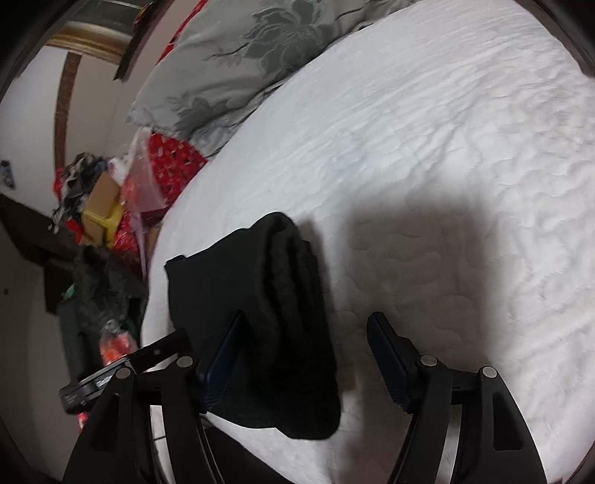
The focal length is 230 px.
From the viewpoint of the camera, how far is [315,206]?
171 mm

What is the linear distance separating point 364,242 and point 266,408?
10.9 cm

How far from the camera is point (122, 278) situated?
604mm

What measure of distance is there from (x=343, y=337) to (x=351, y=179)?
105mm

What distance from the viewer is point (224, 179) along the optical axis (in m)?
0.340

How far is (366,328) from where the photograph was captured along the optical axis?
0.116m

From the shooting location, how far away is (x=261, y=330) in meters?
0.112

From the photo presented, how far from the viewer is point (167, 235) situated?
1.886 feet

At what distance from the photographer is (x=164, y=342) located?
185 mm

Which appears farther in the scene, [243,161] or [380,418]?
[243,161]

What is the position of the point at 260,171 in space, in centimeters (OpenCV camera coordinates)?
(-5.1, -9.8, 25.3)

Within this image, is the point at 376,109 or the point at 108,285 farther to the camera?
the point at 108,285

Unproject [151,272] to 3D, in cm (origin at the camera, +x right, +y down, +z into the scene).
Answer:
(-50.9, 5.5, 64.3)

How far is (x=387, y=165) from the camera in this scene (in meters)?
0.135

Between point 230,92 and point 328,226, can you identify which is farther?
point 230,92

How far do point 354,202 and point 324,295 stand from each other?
0.064 metres
